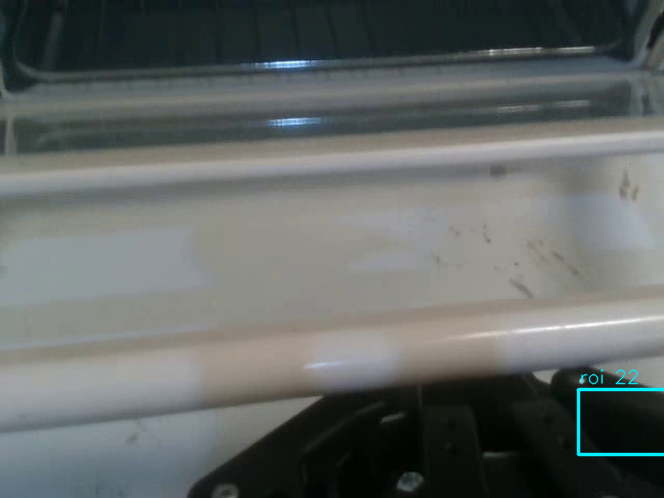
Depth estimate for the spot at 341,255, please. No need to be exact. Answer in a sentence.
The spot at 341,255 appears at a camera distance of 36 cm.
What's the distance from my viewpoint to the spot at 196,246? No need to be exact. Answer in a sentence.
In camera coordinates, the spot at 196,246 has a depth of 36 cm.
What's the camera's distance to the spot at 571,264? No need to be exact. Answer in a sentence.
The camera sees the spot at 571,264 at a depth of 37 cm.
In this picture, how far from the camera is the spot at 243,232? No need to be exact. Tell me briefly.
The spot at 243,232 sits 37 cm from the camera.
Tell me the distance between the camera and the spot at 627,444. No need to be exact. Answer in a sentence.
The range from the camera to the spot at 627,444 is 13 cm.
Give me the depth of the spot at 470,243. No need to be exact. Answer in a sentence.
In camera coordinates, the spot at 470,243 has a depth of 37 cm.
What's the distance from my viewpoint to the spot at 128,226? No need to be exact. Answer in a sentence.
In camera coordinates, the spot at 128,226 has a depth of 36 cm.
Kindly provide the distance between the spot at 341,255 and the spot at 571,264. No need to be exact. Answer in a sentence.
The real-world distance between the spot at 341,255 and the spot at 571,264 is approximately 13 cm.
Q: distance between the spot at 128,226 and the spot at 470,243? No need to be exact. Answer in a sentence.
Measured in 3D, the distance from the spot at 128,226 to the spot at 470,243 is 20 cm.
